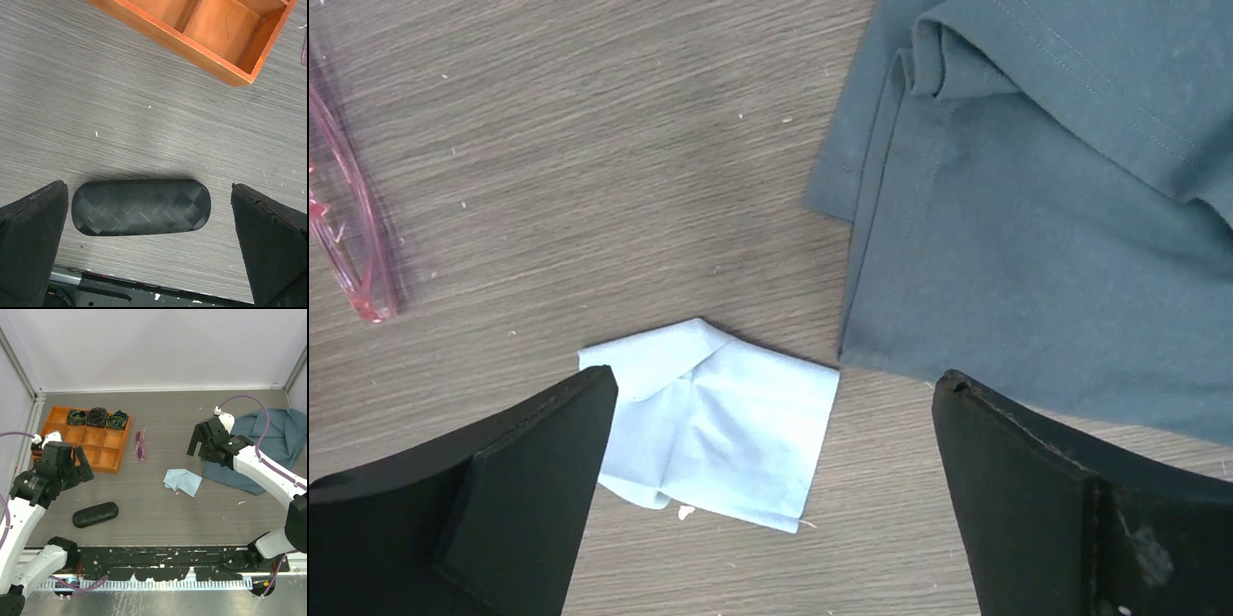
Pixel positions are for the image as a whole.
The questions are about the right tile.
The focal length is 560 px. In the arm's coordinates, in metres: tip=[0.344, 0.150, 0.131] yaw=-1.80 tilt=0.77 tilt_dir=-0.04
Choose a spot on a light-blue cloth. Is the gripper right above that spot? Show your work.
Light-blue cloth: pixel (710, 424)
Where the gripper would land: (818, 323)
Offset right in the image ≈ -0.053 m
Offset up in the image ≈ -0.051 m
Image right, in the arm's axes = (cos(yaw), sin(yaw)) = (cos(-1.80), sin(-1.80)) = (-0.227, -0.974)
Image up, in the arm's axes = (-sin(yaw), cos(yaw)) = (0.974, -0.227)
Move = offset right · image right + offset up · image up = -0.053 · (-0.227, -0.974) + (-0.051) · (0.974, -0.227) = (-0.038, 0.063) m
New position = tip + move = (0.344, 0.150) + (-0.038, 0.063) = (0.306, 0.213) m
Distance to move = √((-0.038)² + 0.063²) = 0.074 m
Lined up (within 0.02 m)? 0.074 ≥ 0.02, so no
